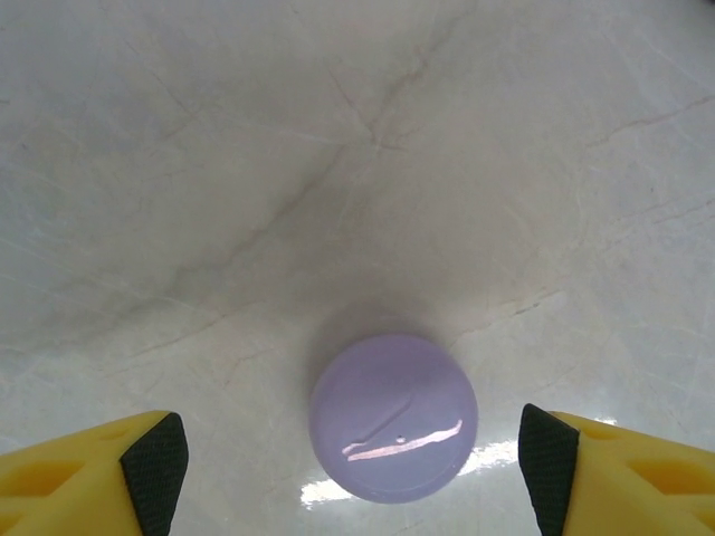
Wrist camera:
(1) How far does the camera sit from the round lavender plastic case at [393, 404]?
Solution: 11.9 cm
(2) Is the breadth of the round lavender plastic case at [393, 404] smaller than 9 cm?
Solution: yep
